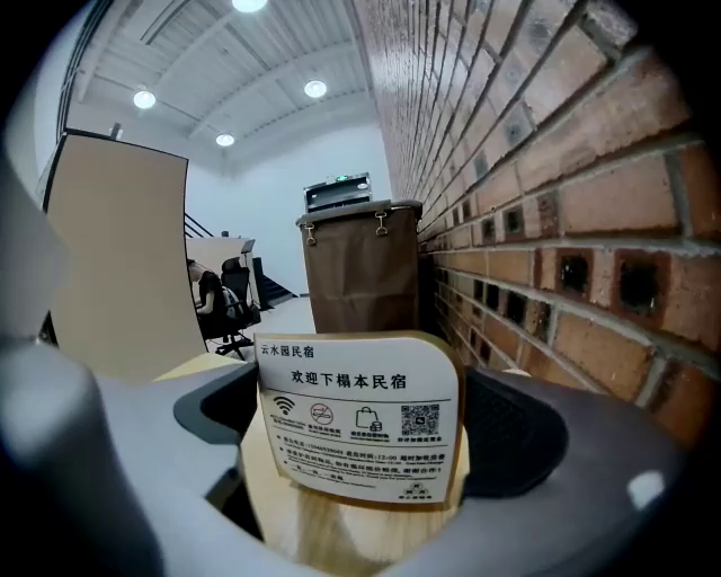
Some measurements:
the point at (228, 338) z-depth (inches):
62.5
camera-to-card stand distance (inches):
2.8
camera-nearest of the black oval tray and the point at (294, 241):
not in frame
